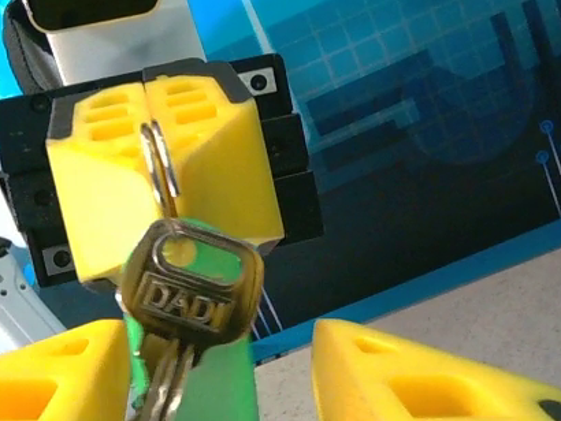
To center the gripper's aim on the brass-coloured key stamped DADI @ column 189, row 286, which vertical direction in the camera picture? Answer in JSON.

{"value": "up"}

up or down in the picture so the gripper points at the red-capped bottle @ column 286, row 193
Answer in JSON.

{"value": null}

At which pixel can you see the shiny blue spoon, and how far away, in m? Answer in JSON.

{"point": null, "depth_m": null}

